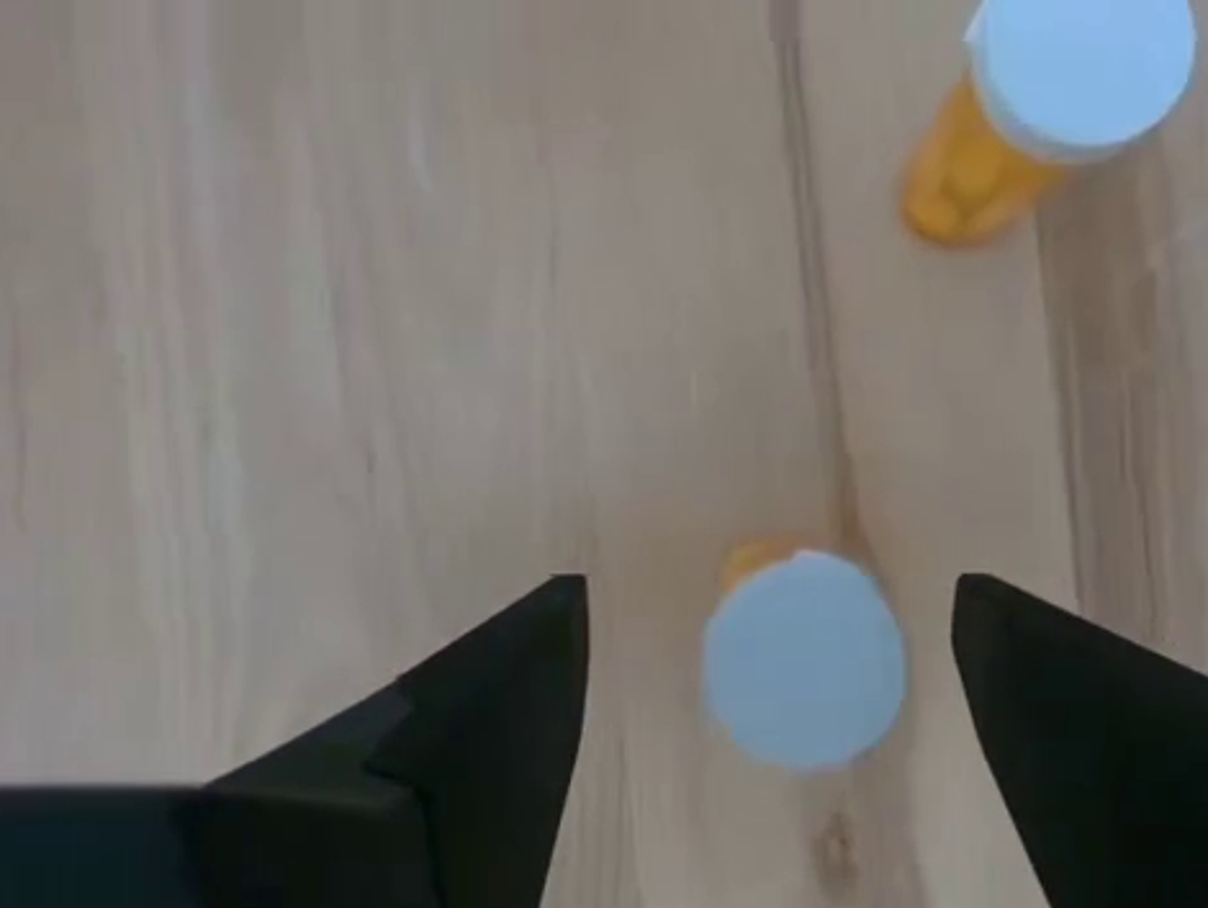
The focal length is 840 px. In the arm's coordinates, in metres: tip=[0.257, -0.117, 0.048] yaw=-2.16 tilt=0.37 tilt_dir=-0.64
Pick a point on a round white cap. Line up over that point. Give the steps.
Round white cap: at (805, 644)
Going straight down, the gripper lands at: (776, 616)
Offset right in the image ≈ 0.003 m
Offset up in the image ≈ -0.003 m
Image right, in the arm's axes = (cos(yaw), sin(yaw)) = (cos(-2.16), sin(-2.16)) = (-0.556, -0.831)
Image up, in the arm's axes = (-sin(yaw), cos(yaw)) = (0.831, -0.556)
Move = offset right * image right + offset up * image up = 0.003 * (-0.556, -0.831) + (-0.003) * (0.831, -0.556) = (-0.004, -0.001) m
New position = tip + move = (0.257, -0.117) + (-0.004, -0.001) = (0.253, -0.118) m
Distance to move = sqrt((-0.004)^2 + (-0.001)^2) = 0.004 m
Lined up already (within 0.02 m)? 0.004 < 0.02, so yes
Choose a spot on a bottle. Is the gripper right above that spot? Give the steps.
Bottle: at (1073, 81)
Going straight down, the gripper lands at: (776, 616)
Offset right in the image ≈ 0.037 m
Offset up in the image ≈ 0.068 m
Image right, in the arm's axes = (cos(yaw), sin(yaw)) = (cos(-2.16), sin(-2.16)) = (-0.556, -0.831)
Image up, in the arm's axes = (-sin(yaw), cos(yaw)) = (0.831, -0.556)
Move = offset right * image right + offset up * image up = 0.037 * (-0.556, -0.831) + 0.068 * (0.831, -0.556) = (0.036, -0.069) m
New position = tip + move = (0.257, -0.117) + (0.036, -0.069) = (0.293, -0.186) m
Distance to move = sqrt(0.036^2 + (-0.069)^2) = 0.078 m
Lined up (within 0.02 m)? 0.078 >= 0.02, so no
